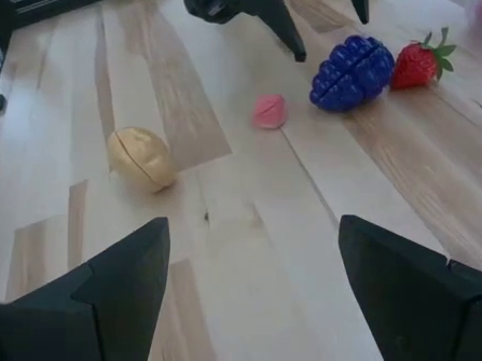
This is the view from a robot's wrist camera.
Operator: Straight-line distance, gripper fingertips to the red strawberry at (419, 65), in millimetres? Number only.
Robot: 232
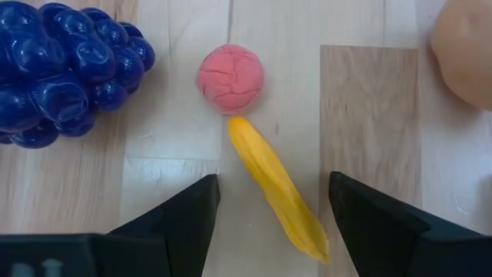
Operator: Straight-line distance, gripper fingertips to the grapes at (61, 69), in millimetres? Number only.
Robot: 84
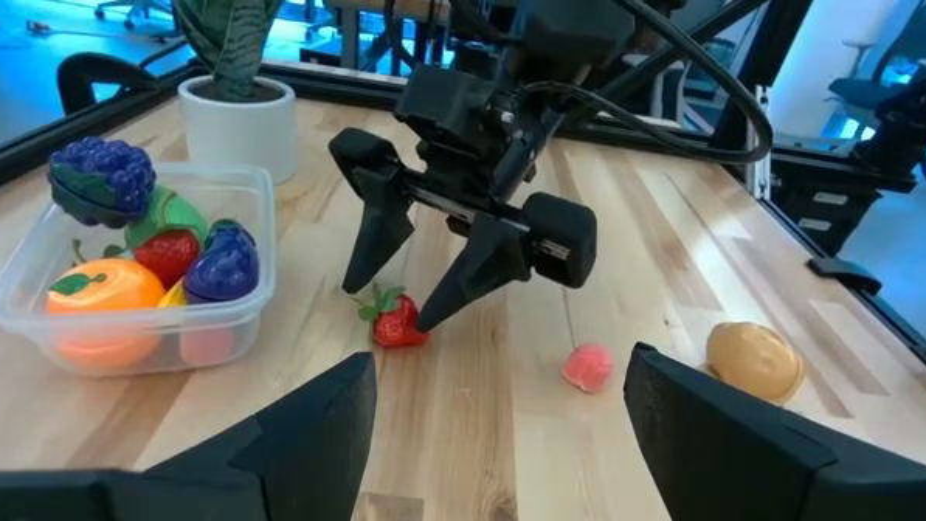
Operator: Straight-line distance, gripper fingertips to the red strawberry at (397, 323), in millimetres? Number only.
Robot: 190
